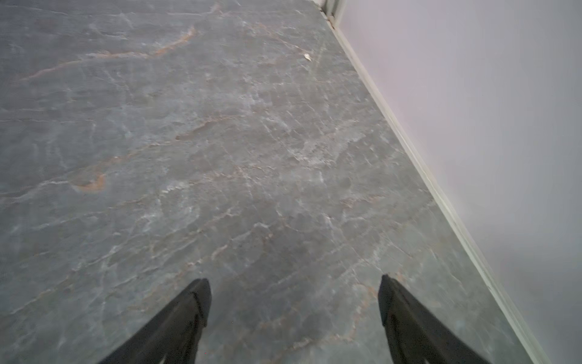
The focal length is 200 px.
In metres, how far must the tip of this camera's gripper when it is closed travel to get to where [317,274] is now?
0.076

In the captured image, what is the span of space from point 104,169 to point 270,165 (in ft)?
0.452

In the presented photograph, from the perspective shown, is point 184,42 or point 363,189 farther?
point 184,42

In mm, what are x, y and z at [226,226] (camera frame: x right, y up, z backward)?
(-53, -37, -168)

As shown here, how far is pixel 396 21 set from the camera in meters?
0.317

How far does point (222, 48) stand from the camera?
0.269 meters

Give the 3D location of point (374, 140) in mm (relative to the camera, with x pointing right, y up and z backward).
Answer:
(101, 43, -251)

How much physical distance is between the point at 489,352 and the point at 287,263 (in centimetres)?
17.8

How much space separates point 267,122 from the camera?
0.745ft

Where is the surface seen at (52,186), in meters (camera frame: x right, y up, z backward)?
(-0.180, -0.006, -0.154)

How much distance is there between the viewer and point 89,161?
168 millimetres

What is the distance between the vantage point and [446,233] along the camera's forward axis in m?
0.210

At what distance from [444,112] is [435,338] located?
0.984ft

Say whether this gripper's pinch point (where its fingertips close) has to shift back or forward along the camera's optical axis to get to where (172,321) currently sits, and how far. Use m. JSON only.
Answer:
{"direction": "back", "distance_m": 0.023}

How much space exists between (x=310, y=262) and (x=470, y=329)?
0.146 metres

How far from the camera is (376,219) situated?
0.658 feet

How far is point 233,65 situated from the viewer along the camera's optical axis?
0.257 meters

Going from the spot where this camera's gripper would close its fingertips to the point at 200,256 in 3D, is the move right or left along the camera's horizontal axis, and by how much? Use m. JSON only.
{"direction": "left", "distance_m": 0.069}

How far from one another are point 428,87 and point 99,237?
399 mm

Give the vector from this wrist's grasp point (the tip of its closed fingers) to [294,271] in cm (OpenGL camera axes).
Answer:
(0.2, -1.9, -6.8)

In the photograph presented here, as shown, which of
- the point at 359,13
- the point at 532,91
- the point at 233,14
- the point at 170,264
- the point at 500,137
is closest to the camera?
the point at 170,264

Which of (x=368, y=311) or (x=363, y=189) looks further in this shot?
(x=363, y=189)

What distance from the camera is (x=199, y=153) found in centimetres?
19.2

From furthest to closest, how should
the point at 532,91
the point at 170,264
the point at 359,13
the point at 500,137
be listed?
the point at 359,13, the point at 500,137, the point at 532,91, the point at 170,264

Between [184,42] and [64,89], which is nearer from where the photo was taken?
[64,89]

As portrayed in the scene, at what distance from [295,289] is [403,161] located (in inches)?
7.32

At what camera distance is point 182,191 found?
17.3 cm
